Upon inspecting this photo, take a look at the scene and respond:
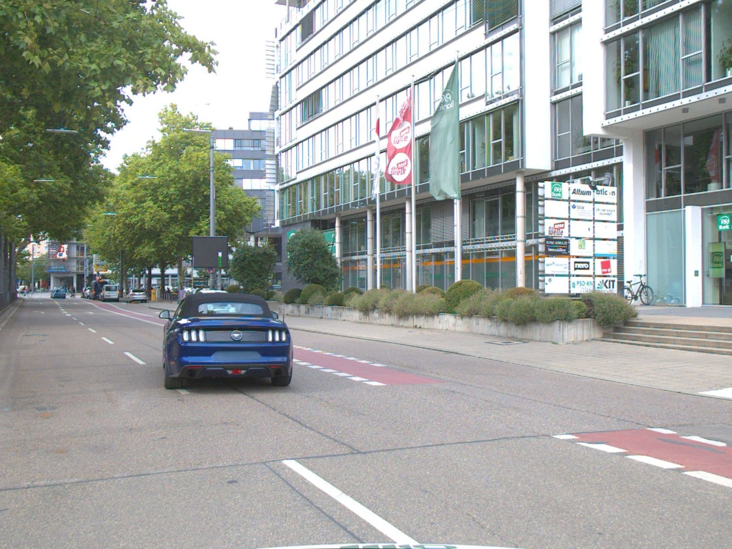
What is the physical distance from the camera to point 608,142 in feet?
105

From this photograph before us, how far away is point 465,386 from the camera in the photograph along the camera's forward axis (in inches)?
469

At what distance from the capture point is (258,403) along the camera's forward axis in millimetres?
9686

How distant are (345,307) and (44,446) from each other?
85.2 feet

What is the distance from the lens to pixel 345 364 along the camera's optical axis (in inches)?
610

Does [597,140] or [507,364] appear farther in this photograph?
[597,140]

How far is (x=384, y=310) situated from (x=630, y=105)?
11810 millimetres

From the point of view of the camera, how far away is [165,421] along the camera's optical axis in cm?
861

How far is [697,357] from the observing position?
15.7m

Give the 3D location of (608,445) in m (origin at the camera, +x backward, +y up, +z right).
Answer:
(-7.27, -1.60, 2.38)

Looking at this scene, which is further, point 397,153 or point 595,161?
point 595,161

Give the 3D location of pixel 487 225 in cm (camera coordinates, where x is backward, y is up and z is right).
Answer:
(-4025, 254, 662)

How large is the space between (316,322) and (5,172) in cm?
2789

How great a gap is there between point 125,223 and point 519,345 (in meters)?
67.8

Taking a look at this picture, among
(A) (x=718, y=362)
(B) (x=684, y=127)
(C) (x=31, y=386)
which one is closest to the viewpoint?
(C) (x=31, y=386)

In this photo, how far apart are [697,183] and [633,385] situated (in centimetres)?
2156

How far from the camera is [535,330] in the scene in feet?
66.7

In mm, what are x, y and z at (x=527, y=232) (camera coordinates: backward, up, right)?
(-35069, 1918, 7662)

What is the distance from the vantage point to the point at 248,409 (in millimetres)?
9323

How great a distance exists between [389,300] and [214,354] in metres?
18.8

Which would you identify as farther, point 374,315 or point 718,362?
point 374,315

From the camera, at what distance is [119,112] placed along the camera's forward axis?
44.2ft

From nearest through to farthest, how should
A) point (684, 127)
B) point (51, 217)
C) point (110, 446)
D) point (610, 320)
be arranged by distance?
point (110, 446)
point (610, 320)
point (684, 127)
point (51, 217)
